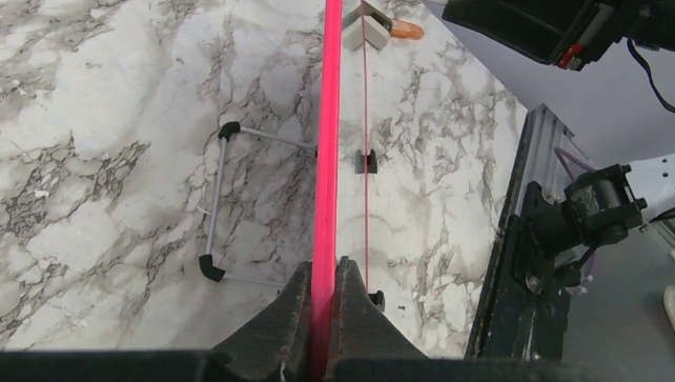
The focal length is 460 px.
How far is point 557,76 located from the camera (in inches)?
31.33

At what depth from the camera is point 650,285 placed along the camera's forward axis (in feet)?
2.536

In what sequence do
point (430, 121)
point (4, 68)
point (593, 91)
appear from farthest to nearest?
point (593, 91) → point (430, 121) → point (4, 68)

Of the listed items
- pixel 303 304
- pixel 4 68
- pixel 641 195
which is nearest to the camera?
pixel 303 304

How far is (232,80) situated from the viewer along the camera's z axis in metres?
0.473

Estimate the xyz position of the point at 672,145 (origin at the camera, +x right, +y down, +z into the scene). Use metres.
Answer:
(0.592, -0.080, 0.785)

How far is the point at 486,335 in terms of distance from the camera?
19.73 inches

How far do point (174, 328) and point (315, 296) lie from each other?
0.873ft

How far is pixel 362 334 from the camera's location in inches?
3.32

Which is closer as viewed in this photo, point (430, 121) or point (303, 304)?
point (303, 304)

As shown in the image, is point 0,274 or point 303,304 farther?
point 0,274

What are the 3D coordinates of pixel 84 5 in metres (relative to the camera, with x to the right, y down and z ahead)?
(-0.227, -0.166, 0.419)

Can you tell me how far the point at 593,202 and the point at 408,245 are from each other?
0.241 metres

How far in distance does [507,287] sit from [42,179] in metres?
0.495

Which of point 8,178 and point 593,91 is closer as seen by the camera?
point 8,178

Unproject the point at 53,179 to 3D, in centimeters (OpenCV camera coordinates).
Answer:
(-20.9, -0.8, 33.8)

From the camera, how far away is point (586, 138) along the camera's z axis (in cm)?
84.6

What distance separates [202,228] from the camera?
15.05 inches

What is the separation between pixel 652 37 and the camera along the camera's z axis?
0.280 metres

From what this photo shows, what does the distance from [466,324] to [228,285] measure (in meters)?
0.275

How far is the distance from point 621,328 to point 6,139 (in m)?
0.787

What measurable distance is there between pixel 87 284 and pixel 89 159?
100 millimetres

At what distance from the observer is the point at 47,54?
380 mm
